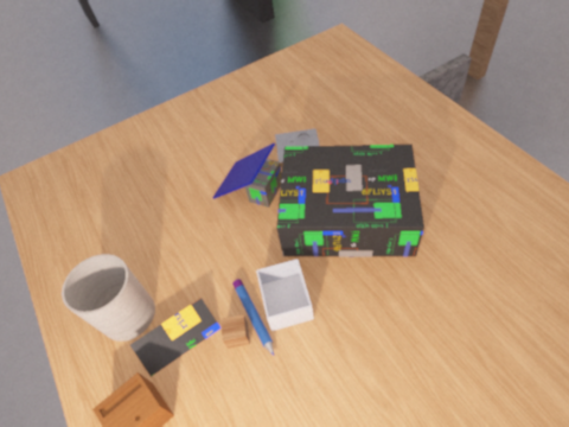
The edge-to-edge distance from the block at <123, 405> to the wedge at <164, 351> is 1.0cm.
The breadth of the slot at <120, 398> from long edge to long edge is 1.4cm.
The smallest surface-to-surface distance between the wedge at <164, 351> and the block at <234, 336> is 0.8cm.
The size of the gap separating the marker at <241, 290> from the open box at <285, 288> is 0.7cm.
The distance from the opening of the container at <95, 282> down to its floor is 11.9cm.
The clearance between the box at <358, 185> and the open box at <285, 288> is 3.3cm.
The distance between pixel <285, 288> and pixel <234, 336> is 12.4cm.
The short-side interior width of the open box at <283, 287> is 6.6cm.
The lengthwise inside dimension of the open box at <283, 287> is 8.3cm.
